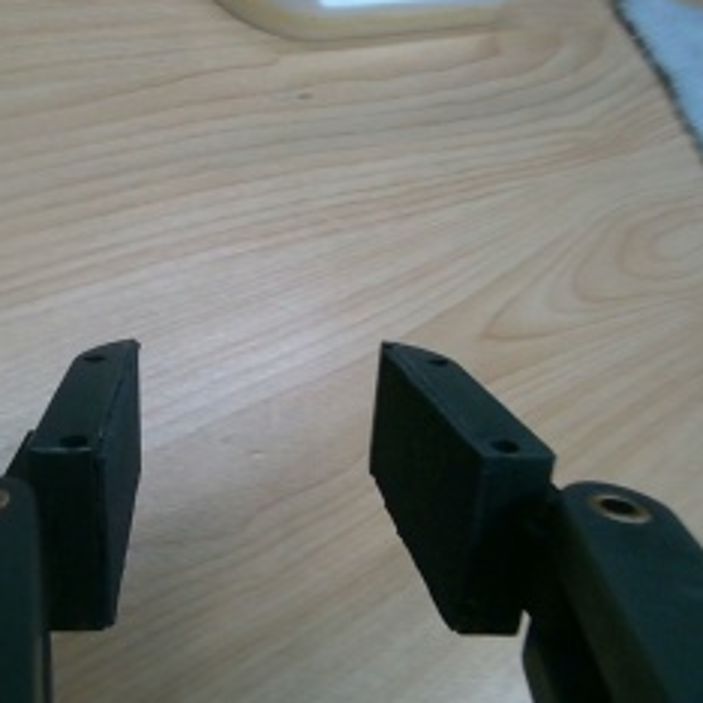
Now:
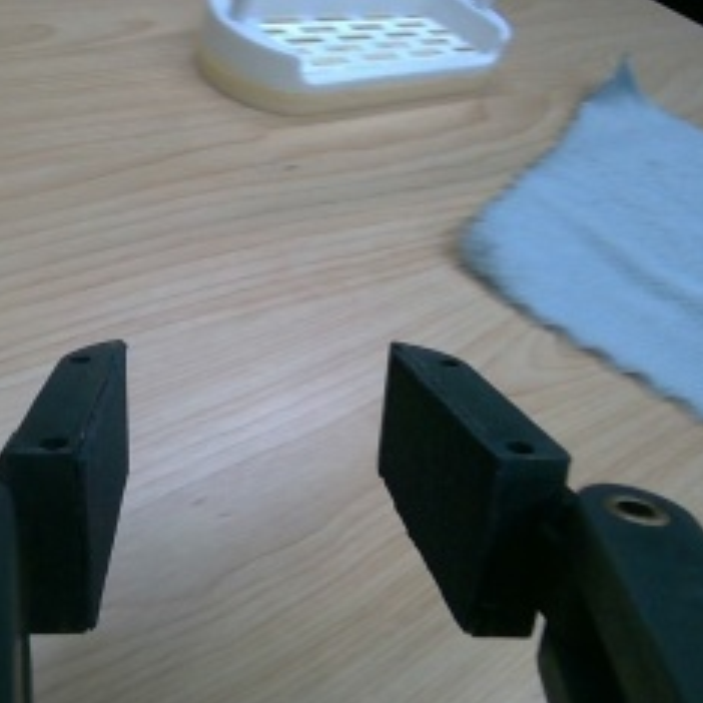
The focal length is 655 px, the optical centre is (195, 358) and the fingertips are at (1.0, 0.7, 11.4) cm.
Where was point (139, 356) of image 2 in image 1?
[159, 288]
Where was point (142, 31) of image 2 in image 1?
out of view
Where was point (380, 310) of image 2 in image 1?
[401, 247]
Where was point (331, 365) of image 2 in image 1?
[354, 301]
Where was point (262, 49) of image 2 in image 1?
out of view
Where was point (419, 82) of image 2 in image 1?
[434, 11]
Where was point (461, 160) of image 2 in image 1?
[474, 96]
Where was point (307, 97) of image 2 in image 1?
[320, 21]
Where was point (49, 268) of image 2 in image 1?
[59, 193]
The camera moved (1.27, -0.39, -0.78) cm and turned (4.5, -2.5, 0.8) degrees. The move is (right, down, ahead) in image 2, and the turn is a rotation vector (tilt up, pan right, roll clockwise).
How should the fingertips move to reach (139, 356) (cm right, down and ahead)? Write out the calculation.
In image 1: (159, 288)
Lens distortion: small
Corrected for the turn = (159, 288) rotated by (-4.5, 2.5, -0.8) degrees = (187, 340)
Parallax in x = 187 − 139 = 48 px
Pixels from centre = 187 − 195 = -8 px
Depth = (focal length × move right − pixels from centre × move ahead) ÷ parallax = (655 × 1.27 − (-8) × (-0.78)) ÷ 48 = (831.85 − 6.24) ÷ 48 = 825.61 ÷ 48 = 17.2 cm
Right of the camera = (x − centre x) × depth ÷ focal length = (139 − 195) × 17.2 ÷ 655 = -1.5 cm
Down from the camera = (y − centre y) × depth ÷ focal length = (356 − 358) × 17.2 ÷ 655 = -0.1 cm
From the fingertips = (right, down, depth) − fingertips = (-1.5, -0.1, 17.2) − (1.0, 0.7, 11.4) = (-2.5, -0.8, 5.8) cm
Would the fingertips close on that exact spot? no
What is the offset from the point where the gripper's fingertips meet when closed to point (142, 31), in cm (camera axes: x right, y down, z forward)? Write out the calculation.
In image 1: out of view, so can't triangulate
Depth ≈ 29.0 cm
Right of the camera = (x − centre x) × depth ÷ focal length = (142 − 195) × 29.0 ÷ 655 = -2.3 cm
Down from the camera = (y − centre y) × depth ÷ focal length = (31 − 358) × 29.0 ÷ 655 = -14.5 cm
From the fingertips = (right, down, depth) − fingertips = (-2.3, -14.5, 29.0) − (1.0, 0.7, 11.4) = (-3.3, -15.2, 17.6) cm
Would the fingertips close on that exact spot? no
